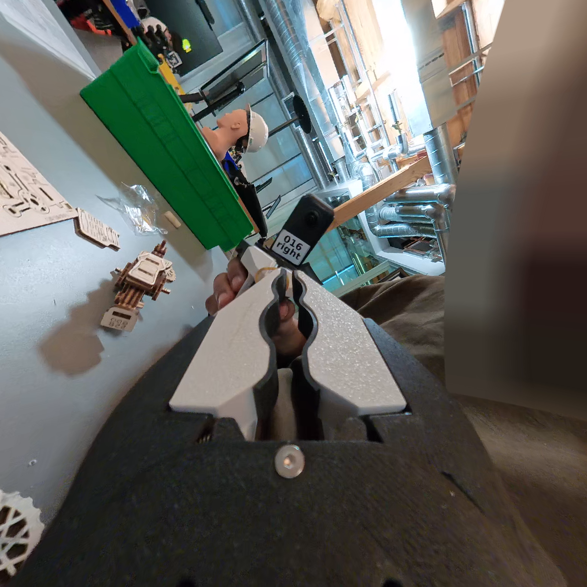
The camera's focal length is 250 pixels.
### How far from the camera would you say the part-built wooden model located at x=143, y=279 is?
15.4 centimetres

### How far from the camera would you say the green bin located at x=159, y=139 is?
35.8 centimetres

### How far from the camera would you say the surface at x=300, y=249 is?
29.9 centimetres

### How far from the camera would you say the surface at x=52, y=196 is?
17.0 centimetres

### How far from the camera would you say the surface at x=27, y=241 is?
13.7 centimetres

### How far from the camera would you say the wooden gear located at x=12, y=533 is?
7.9 centimetres

